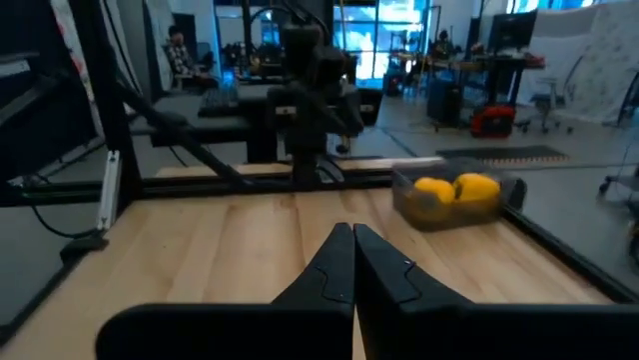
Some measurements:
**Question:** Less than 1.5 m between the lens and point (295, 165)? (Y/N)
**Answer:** Y

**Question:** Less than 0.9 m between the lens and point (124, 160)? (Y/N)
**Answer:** Y

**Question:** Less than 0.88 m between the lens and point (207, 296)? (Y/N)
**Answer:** Y

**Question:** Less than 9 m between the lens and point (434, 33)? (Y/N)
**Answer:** Y

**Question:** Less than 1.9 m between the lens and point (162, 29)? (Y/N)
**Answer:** N

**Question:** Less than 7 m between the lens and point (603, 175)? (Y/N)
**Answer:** Y

